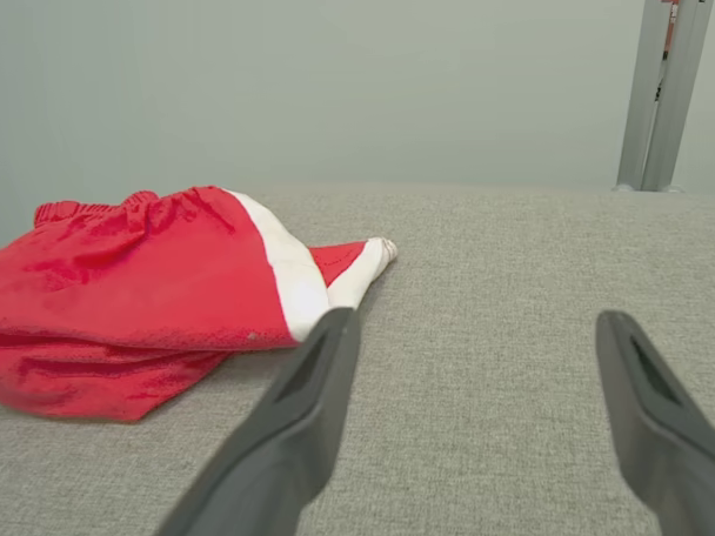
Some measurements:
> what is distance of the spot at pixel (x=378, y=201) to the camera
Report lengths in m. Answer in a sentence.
The spot at pixel (x=378, y=201) lies at roughly 0.43 m from the camera.
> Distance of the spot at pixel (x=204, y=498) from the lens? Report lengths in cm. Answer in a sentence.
The range from the camera to the spot at pixel (x=204, y=498) is 7 cm.
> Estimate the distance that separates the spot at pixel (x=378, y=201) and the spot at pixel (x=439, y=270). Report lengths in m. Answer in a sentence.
The spot at pixel (x=439, y=270) lies at a distance from the spot at pixel (x=378, y=201) of about 0.12 m.
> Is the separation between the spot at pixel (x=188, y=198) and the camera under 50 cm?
yep
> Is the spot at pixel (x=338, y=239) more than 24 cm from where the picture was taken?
yep
